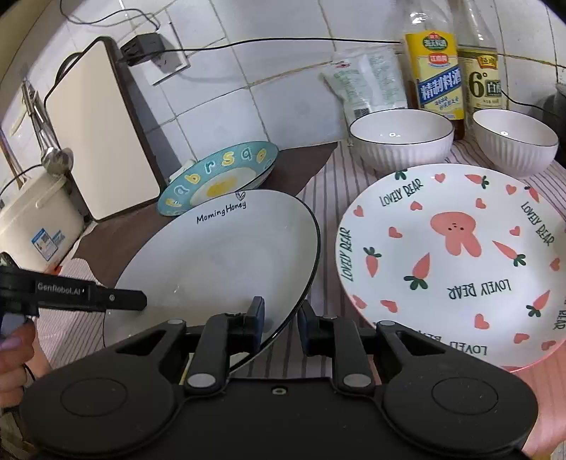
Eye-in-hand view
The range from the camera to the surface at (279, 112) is 0.395 m.
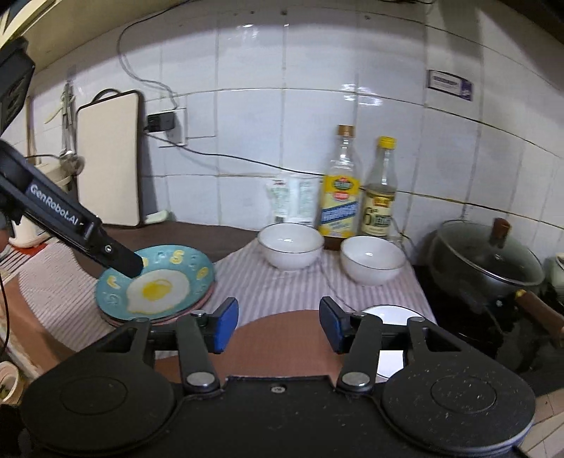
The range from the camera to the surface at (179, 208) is 0.657 m.
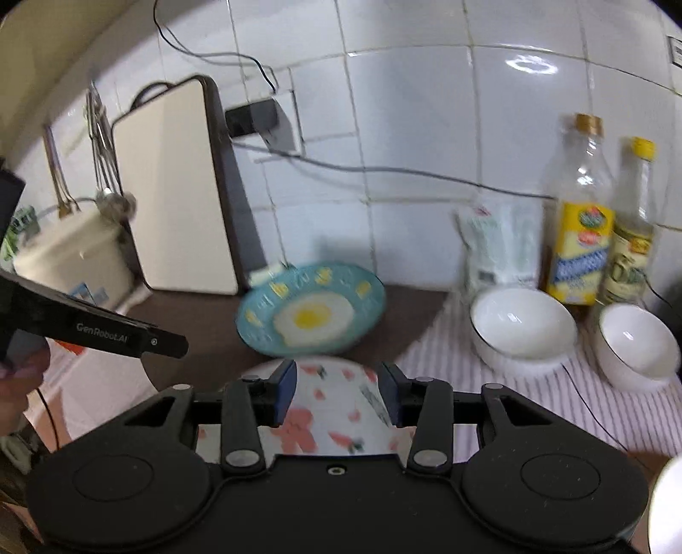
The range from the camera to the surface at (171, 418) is 0.069 m.
